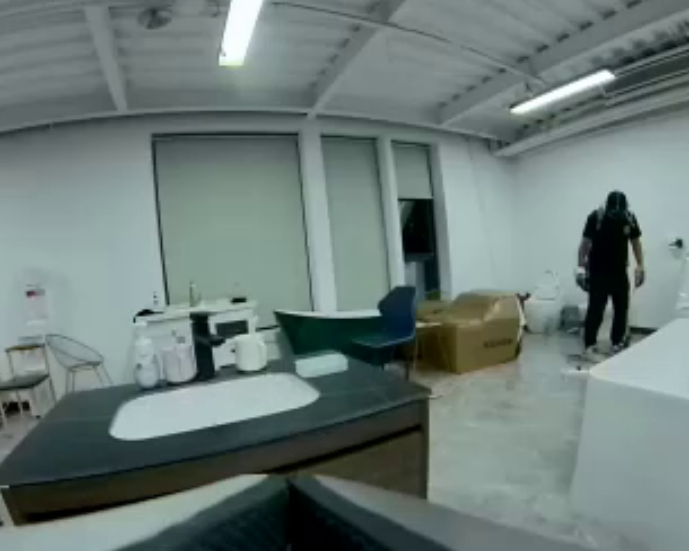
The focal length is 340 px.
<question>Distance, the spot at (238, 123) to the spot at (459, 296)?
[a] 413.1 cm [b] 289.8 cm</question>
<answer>b</answer>
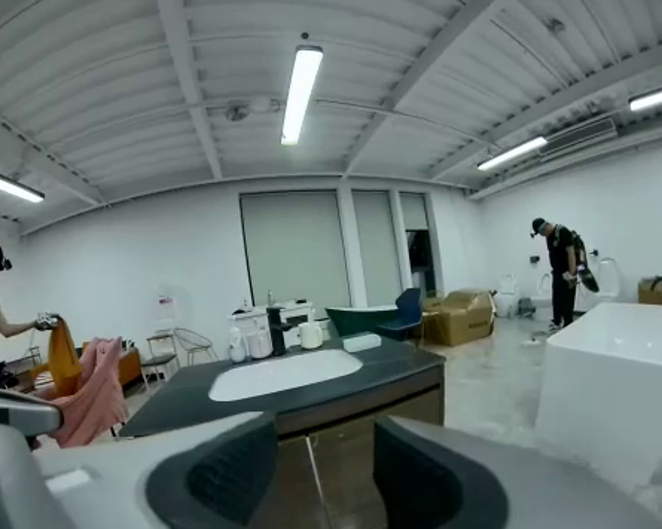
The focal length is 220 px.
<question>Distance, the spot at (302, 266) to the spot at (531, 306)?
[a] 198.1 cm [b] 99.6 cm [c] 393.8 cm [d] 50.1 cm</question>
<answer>c</answer>
